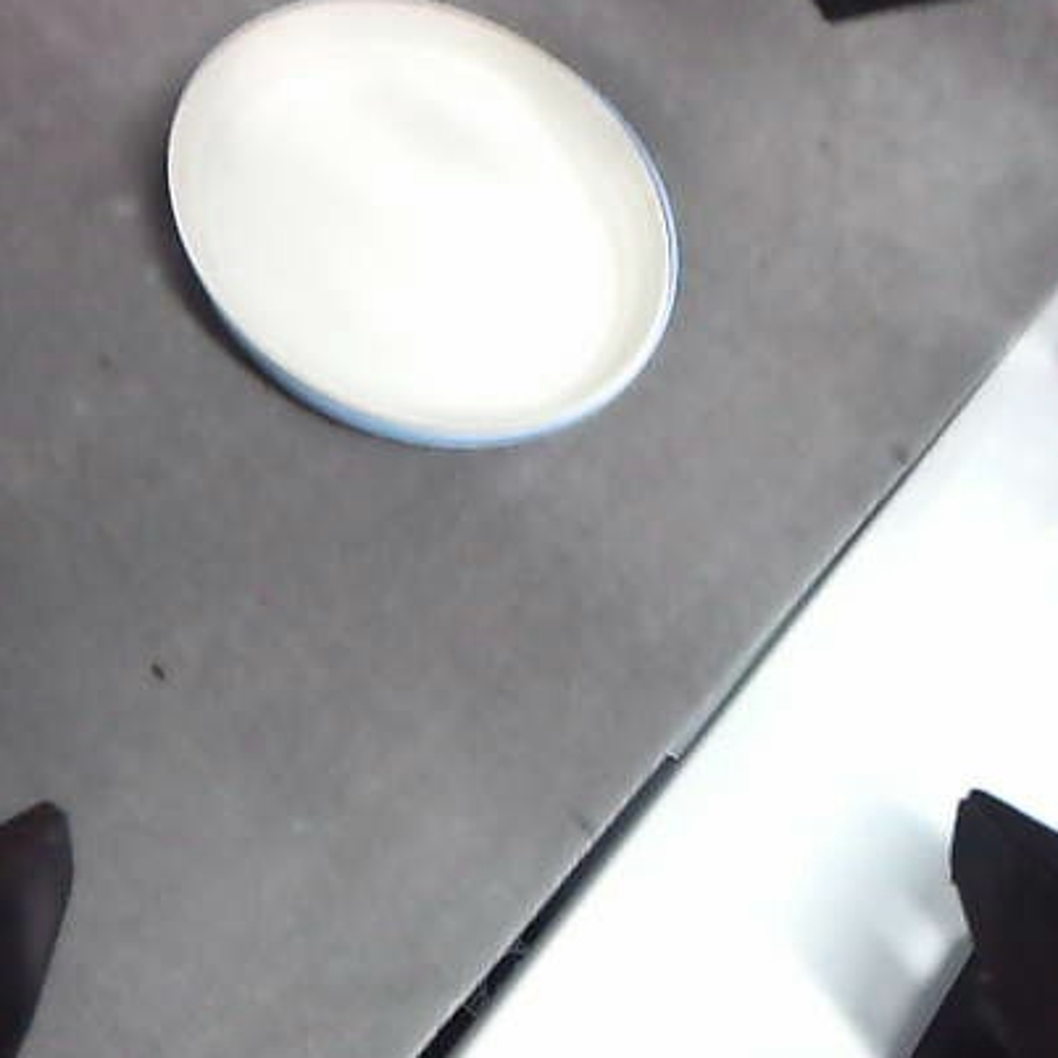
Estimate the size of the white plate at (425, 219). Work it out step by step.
True span: about 20.5 cm
Opposite edges: (235, 34), (603, 402)
Apparent span = sqrt((603 - 235)^2 + (402 - 34)^2) = 520 px
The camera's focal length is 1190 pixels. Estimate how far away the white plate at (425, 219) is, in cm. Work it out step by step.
Depth = focal length * true span / apparent span = 1190 * 20.5 / 520 = 46.9 cm
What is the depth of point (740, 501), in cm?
49.4
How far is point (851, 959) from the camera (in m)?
0.43
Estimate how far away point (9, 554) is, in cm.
41.4
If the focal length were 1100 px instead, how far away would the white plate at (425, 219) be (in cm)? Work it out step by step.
Depth = focal length * true span / apparent span = 1100 * 20.5 / 520 = 43.4 cm
